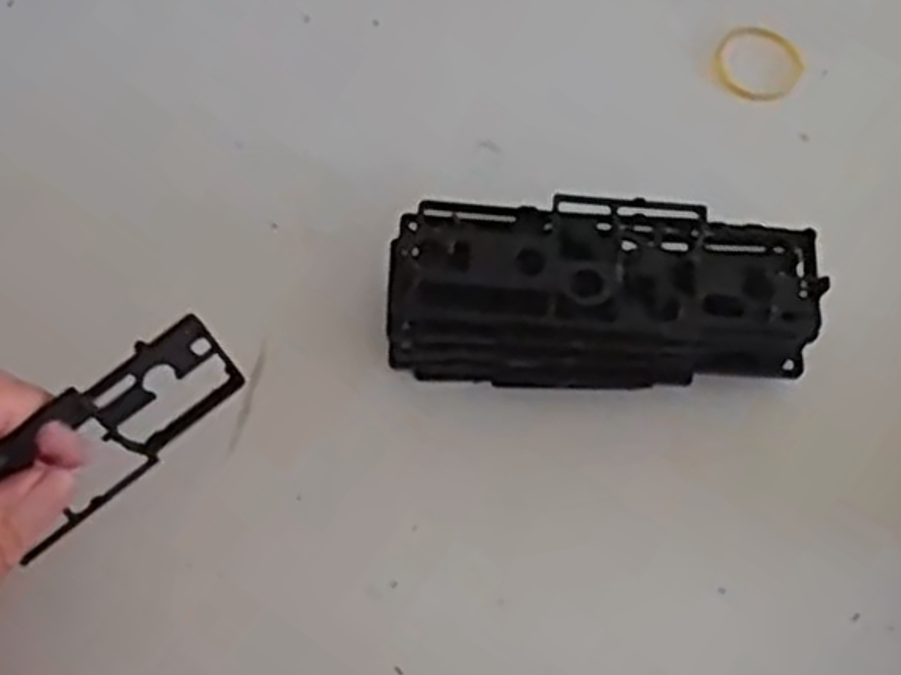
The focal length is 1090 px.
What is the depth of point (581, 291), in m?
0.32
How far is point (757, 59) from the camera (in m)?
0.39
